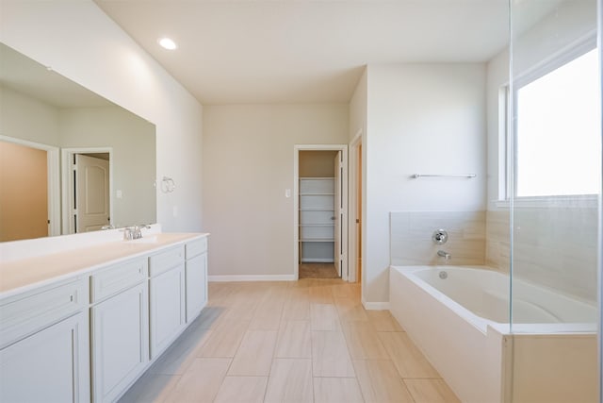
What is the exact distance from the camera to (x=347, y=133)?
3.68 meters

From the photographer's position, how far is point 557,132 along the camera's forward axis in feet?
4.58

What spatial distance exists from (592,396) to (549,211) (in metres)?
0.86

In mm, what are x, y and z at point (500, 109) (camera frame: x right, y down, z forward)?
(1990, -912, 2482)

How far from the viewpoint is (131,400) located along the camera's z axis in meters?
1.45

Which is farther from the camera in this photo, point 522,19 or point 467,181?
point 467,181

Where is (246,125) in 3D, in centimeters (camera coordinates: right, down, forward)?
(-81, -111, 366)

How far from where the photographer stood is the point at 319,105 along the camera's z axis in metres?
3.66

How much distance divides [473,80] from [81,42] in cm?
345

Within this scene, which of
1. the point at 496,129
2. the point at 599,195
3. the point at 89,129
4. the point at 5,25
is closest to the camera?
the point at 599,195

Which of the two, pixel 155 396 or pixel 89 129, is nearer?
pixel 155 396

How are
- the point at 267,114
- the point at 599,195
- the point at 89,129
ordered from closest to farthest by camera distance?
the point at 599,195 → the point at 89,129 → the point at 267,114

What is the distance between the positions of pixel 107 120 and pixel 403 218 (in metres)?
2.79

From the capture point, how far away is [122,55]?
2.07 m

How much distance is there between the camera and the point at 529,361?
3.76 feet

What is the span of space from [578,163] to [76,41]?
307 centimetres

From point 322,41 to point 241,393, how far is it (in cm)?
275

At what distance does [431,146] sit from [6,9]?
3.23 m

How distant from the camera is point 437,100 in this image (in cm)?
262

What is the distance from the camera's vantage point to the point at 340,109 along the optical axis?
3.66 m

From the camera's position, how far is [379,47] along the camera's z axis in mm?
2344

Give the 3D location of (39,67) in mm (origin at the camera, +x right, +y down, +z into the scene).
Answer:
(-1533, -781, 1452)

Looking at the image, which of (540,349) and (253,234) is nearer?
(540,349)
